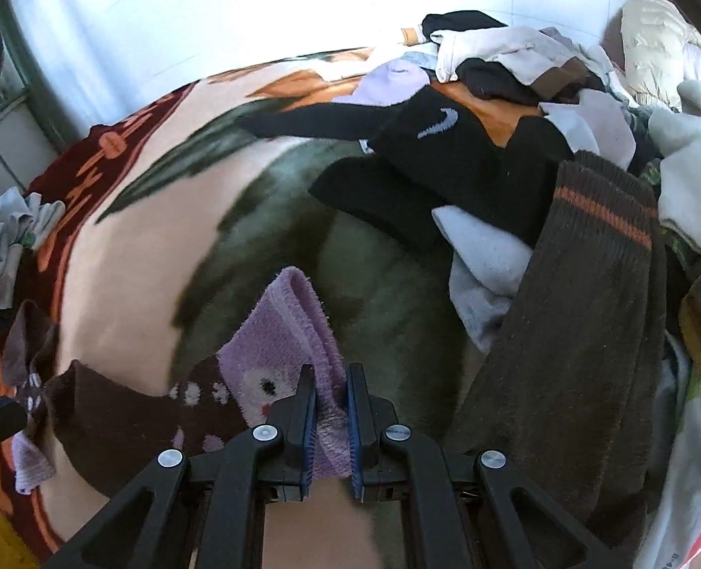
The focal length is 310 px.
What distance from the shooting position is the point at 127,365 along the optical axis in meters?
0.165

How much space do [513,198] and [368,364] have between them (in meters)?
0.115

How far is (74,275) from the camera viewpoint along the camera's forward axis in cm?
21.4

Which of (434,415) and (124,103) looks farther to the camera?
(124,103)

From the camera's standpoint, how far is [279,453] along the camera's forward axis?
7.3cm

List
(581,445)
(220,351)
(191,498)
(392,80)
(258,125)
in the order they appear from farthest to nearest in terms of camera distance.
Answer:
(392,80) → (258,125) → (220,351) → (581,445) → (191,498)

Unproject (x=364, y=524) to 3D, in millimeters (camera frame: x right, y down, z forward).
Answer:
(8, 115, 116)

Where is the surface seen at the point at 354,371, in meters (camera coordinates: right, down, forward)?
(0.002, 0.033, 0.113)

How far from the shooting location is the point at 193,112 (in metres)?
0.382

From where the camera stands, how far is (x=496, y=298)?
136mm

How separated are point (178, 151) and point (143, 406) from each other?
0.285m

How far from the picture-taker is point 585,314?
0.368ft

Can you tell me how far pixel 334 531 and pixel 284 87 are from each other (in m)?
0.472

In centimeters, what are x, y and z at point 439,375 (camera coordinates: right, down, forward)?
(4.4, 4.4, 14.3)

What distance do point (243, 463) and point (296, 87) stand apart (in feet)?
1.395

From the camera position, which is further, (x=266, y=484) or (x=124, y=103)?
(x=124, y=103)

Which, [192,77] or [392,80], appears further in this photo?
[192,77]

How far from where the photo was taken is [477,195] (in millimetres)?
157

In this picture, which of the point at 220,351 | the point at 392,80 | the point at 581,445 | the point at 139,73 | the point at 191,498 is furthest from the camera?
the point at 139,73

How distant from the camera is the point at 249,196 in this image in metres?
0.205

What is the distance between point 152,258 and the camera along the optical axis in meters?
0.198

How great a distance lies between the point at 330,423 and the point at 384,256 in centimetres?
9.6

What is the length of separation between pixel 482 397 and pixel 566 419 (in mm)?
45
